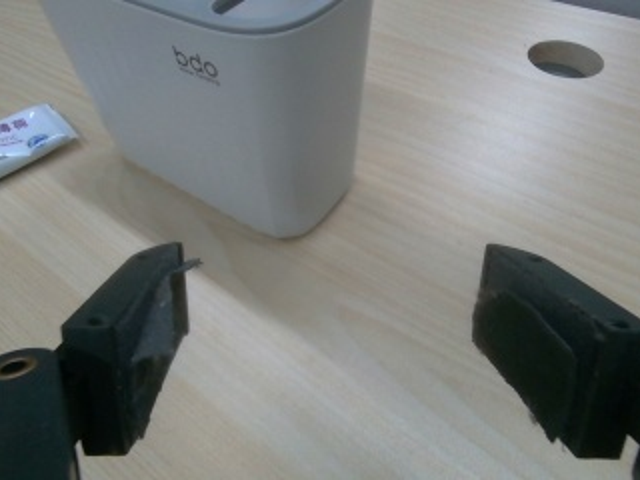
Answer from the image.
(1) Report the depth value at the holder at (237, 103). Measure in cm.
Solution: 15.9 cm.
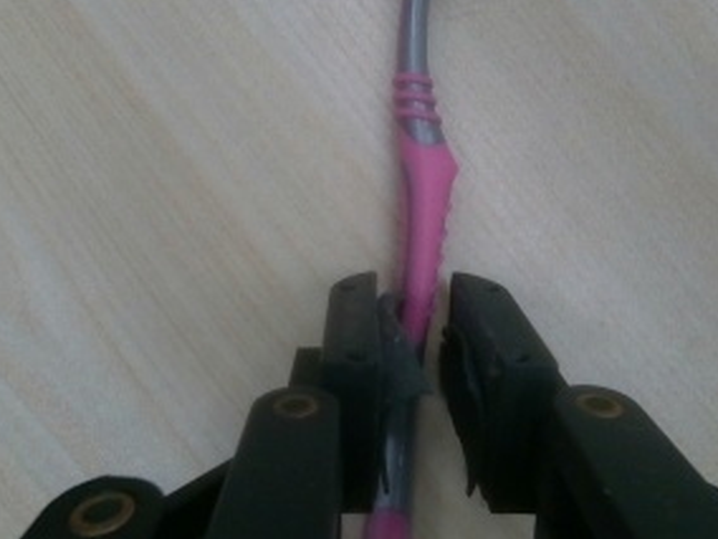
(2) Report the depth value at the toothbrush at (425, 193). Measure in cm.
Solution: 10.0 cm.
